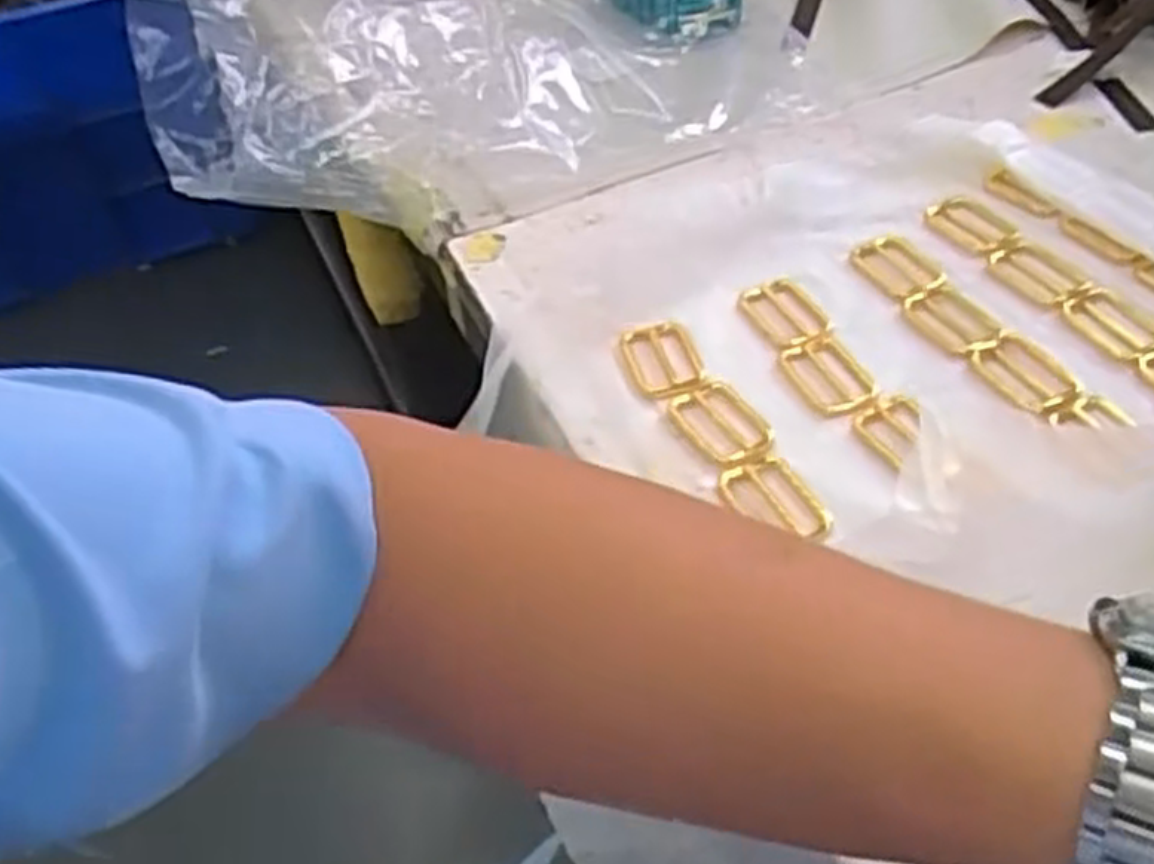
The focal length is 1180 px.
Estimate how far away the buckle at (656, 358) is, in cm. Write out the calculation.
Edges: (638, 326), (673, 399)
Physical span: about 3.6 cm
Span in pixels = sqrt((673 - 638)^2 + (399 - 326)^2) = 81 px
Depth = focal length * physical span / span in pixels = 1180 * 3.6 / 81 = 52.4 cm
